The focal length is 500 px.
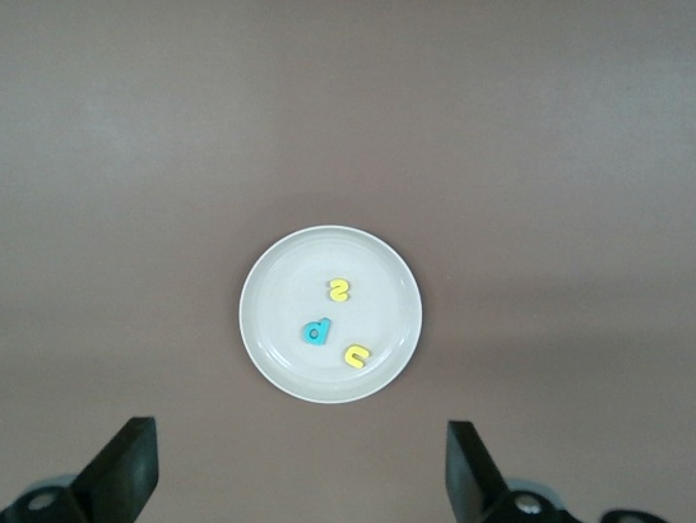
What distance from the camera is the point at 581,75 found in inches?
20.51

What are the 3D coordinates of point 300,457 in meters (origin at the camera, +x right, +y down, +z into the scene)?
(-0.056, 0.230, 0.583)

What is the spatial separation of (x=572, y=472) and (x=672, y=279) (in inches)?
9.78

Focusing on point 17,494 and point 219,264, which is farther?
point 17,494

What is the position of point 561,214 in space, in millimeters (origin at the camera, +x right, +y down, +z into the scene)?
(234, -51, 542)

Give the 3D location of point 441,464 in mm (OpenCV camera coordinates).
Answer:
(110, 238, 583)

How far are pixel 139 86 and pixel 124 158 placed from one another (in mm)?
80

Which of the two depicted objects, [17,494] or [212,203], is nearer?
[212,203]

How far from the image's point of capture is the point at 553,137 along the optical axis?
530 mm

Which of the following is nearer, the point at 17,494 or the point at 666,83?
the point at 666,83

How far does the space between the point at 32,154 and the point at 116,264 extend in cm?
15.1

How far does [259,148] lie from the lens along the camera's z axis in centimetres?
53.1

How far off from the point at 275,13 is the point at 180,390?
433 mm

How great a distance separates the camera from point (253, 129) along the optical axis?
1.733ft

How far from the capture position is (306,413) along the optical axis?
0.57 m

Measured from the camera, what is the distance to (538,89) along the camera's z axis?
52.3cm

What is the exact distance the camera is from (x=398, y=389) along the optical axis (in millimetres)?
570

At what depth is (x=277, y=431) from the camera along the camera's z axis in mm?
578

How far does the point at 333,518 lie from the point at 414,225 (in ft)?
1.19

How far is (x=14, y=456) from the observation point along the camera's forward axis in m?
0.58

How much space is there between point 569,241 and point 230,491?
48.8 centimetres
